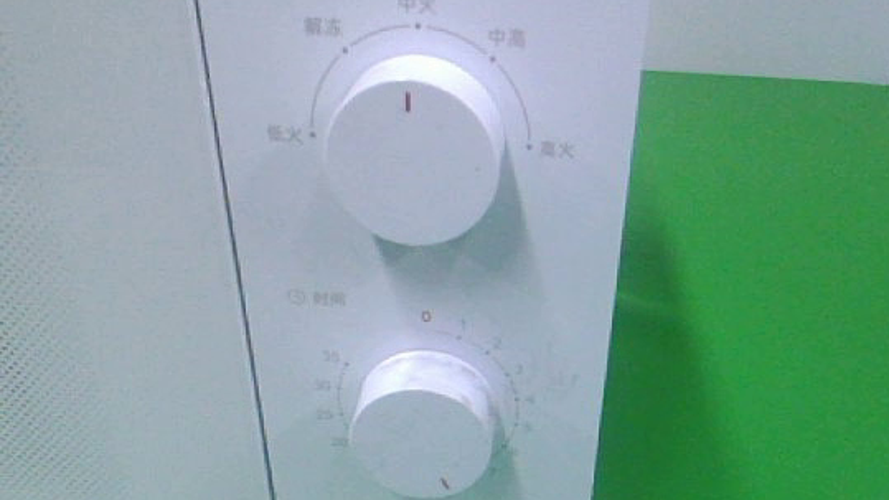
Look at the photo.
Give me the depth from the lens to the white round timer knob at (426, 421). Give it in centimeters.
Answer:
20.4
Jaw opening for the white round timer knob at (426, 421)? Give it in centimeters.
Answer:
3.6
